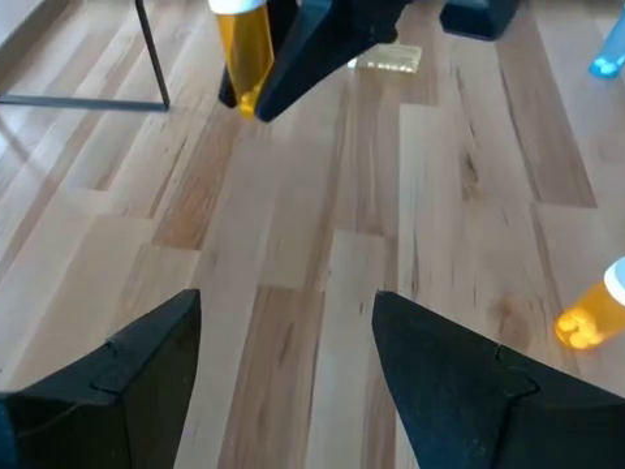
horizontal and vertical gripper correction for the blue bottle located at x=611, y=54 (m; count right and down as positive) ... +0.287, -0.081
the blue bottle located at x=611, y=54 forward separation from the gripper tips along the approach axis (m) ... 0.287
